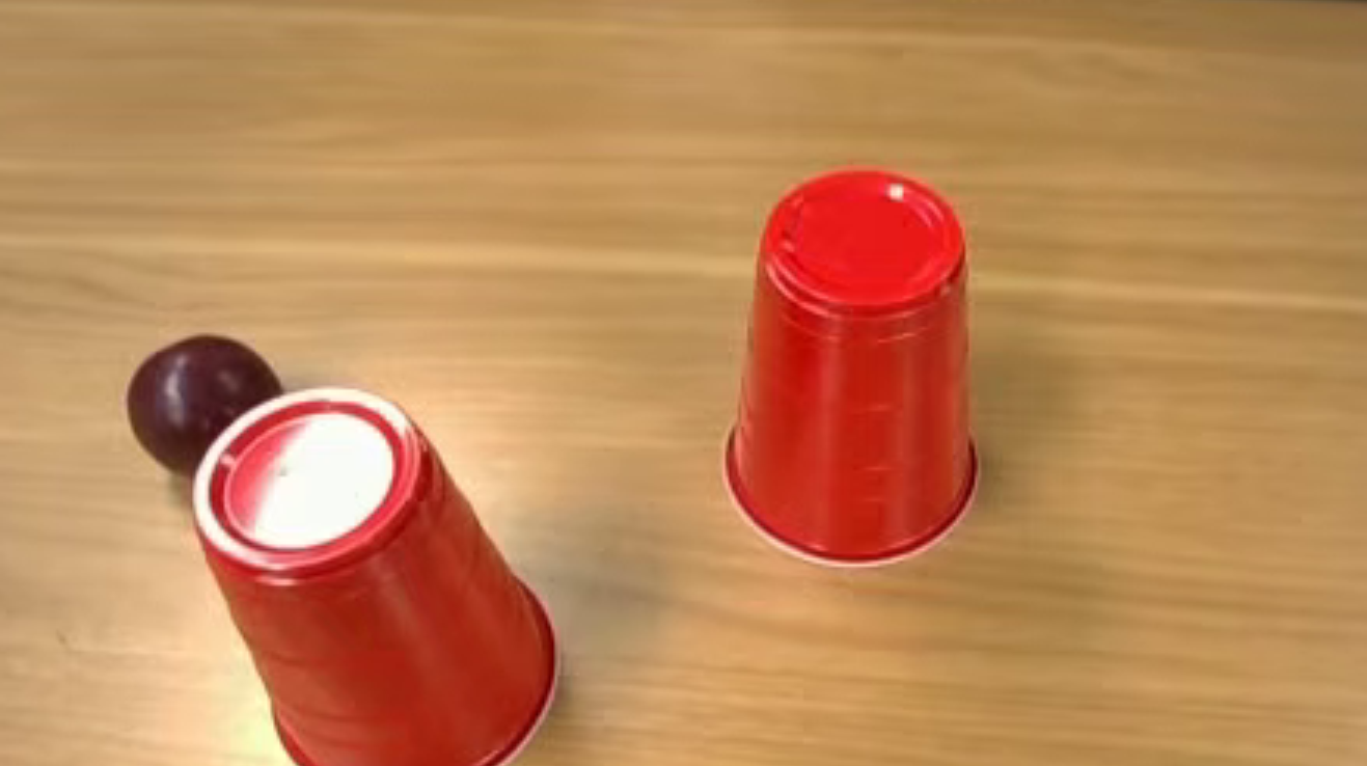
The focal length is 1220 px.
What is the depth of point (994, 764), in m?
0.39
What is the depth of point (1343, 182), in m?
0.55
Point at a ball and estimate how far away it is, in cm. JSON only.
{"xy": [200, 403], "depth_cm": 43.3}
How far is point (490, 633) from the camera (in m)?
0.36
